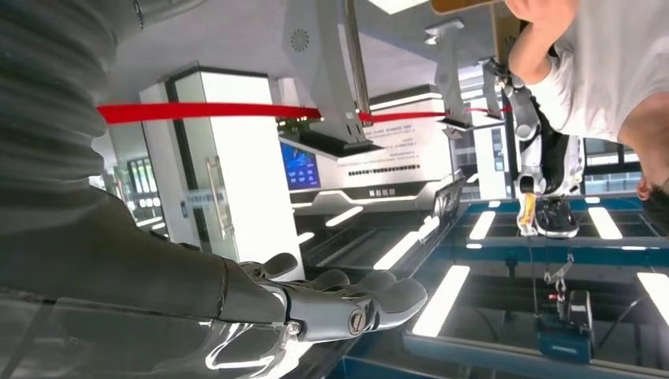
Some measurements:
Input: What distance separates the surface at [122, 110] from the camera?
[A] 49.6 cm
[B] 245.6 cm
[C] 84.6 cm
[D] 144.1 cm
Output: C
